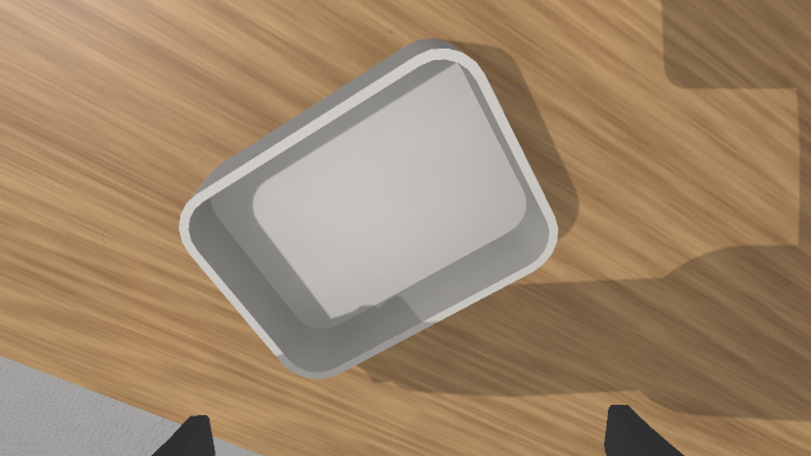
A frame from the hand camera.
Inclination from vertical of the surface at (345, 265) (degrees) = 90°
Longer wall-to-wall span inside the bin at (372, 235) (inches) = 3.2 inches
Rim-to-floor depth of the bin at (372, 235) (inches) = 0.9 inches
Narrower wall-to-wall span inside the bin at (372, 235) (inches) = 2.3 inches
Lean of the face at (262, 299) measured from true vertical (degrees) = 0°
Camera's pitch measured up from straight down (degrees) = 22°
